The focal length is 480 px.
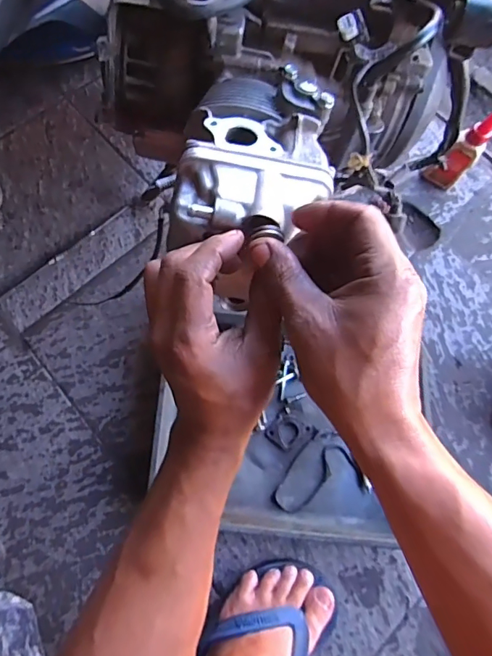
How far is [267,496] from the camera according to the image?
656mm

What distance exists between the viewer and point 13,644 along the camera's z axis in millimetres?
575

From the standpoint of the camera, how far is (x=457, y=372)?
0.738 m

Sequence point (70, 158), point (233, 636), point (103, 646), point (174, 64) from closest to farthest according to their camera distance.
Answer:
point (103, 646)
point (174, 64)
point (233, 636)
point (70, 158)

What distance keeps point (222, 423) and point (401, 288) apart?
0.442ft

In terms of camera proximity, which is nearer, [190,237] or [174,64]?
[190,237]

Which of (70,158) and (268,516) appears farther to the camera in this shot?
(70,158)

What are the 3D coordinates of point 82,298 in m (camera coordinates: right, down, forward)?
(-0.245, -0.048, 0.684)

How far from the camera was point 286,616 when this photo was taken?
1.920ft

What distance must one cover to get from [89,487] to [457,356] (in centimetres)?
54.9

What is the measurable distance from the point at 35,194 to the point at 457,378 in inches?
27.40

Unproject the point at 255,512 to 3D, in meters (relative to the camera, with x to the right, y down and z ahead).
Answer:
(0.006, 0.228, 0.649)

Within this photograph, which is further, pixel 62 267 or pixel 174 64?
pixel 62 267

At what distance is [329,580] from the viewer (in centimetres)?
64.7

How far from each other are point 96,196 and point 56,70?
253 mm

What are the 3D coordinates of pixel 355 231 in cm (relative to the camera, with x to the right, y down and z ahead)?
(6.0, -5.6, 26.9)

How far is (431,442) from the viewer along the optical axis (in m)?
0.276

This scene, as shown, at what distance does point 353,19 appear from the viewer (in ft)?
1.087

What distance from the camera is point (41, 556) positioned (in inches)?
23.81

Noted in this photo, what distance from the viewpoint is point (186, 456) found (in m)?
0.320

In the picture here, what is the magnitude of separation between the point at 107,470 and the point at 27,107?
59.8 cm

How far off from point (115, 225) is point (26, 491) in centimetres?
38.7

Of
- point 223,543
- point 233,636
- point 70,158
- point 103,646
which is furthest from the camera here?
point 70,158
